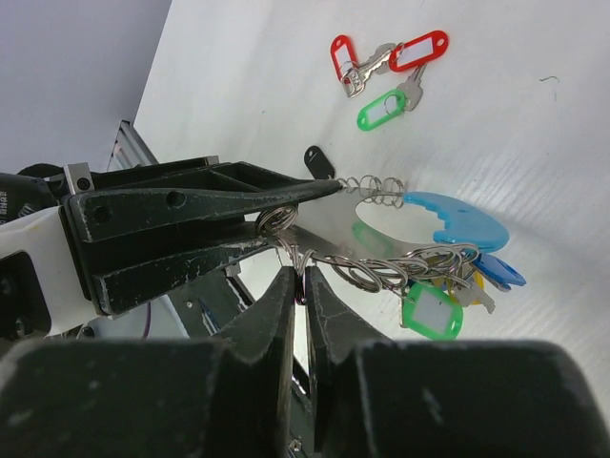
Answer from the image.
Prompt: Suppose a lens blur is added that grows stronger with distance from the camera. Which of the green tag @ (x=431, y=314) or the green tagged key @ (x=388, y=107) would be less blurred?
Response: the green tag

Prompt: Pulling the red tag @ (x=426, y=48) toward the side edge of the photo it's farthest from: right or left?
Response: left

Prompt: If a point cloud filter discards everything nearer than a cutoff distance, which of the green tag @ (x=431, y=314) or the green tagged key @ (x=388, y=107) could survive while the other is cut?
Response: the green tagged key

